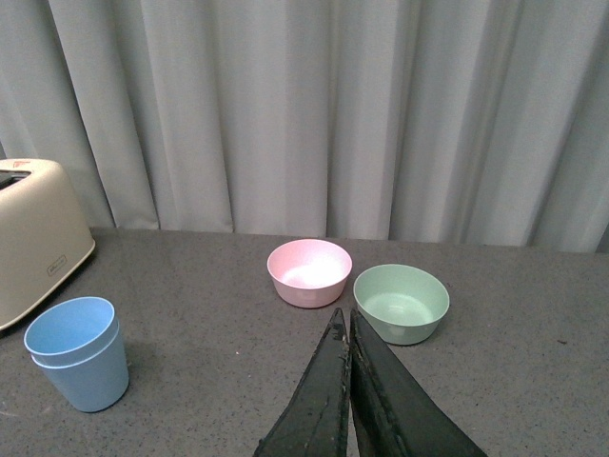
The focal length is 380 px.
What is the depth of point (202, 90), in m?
0.572
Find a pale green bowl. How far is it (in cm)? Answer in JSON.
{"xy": [402, 300], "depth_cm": 53.3}
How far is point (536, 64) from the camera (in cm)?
54.6
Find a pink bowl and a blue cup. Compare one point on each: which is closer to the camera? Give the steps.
Pink bowl: pixel (309, 270), depth ≈ 59.7 cm
Blue cup: pixel (91, 380), depth ≈ 35.8 cm
Comparison: 35.8 < 59.7
Answer: blue cup
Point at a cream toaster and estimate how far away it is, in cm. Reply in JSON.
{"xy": [48, 240], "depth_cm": 53.5}
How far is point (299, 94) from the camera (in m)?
0.559
